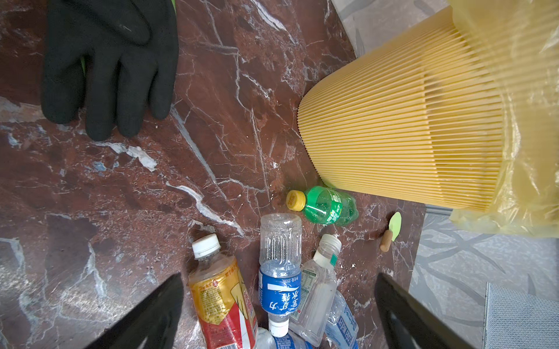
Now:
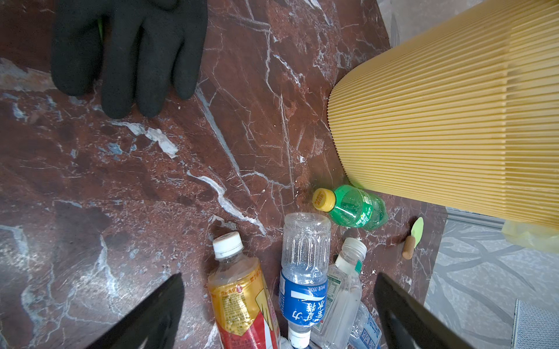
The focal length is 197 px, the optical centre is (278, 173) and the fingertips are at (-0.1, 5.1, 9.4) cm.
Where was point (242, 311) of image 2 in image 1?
[218, 303]
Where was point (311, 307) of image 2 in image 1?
[286, 297]
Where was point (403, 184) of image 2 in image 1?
[365, 182]
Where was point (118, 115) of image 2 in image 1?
[101, 137]
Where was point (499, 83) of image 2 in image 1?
[419, 95]
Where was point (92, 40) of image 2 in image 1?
[76, 76]
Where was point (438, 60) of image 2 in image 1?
[377, 76]
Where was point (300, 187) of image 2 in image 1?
[275, 190]
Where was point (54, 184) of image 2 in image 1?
[46, 200]
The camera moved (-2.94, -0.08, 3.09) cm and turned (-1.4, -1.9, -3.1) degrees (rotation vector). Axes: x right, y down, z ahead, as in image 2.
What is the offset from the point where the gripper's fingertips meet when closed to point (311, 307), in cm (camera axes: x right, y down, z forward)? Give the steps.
Same point in image 1: (286, 297)
Lens distortion: small
With the camera's turn undone = (286, 297) rotated by (1.4, 1.9, 3.1) degrees = (286, 291)
Disparity in x = 286 - 311 = -25 px
Pixels from centre = 286 - 278 = 8 px
Depth = (focal length * move right - pixels from centre * move ahead) / disparity = (197 * (-2.94) - 8 * 3.09) / (-25) = (-579.18 - 24.72) / (-25) = -603.9 / (-25) = 24.2 cm
Right of the camera ≈ 4.1 cm
Down from the camera ≈ 15.4 cm
From the fingertips = (right, down, depth) - fingertips = (4.1, 15.4, 24.2) - (-0.1, 5.1, 9.4) = (4.2, 10.3, 14.8) cm
Would closing now pinch that exact spot? no
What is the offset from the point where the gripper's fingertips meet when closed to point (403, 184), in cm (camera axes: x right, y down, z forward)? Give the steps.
Same point in image 1: (365, 182)
Lens distortion: small
With the camera's turn undone = (365, 182) rotated by (1.4, 1.9, 3.1) degrees = (372, 182)
Disparity in x = 372 - 403 = -31 px
Pixels from centre = 372 - 278 = 94 px
Depth = (focal length * move right - pixels from centre * move ahead) / disparity = (197 * (-2.94) - 94 * 3.09) / (-31) = (-579.18 - 290.46) / (-31) = -869.64 / (-31) = 28.1 cm
Right of the camera ≈ 17.9 cm
Down from the camera ≈ 1.4 cm
From the fingertips = (right, down, depth) - fingertips = (17.9, 1.4, 28.1) - (-0.1, 5.1, 9.4) = (18.0, -3.7, 18.7) cm
Would closing now pinch that exact spot? no
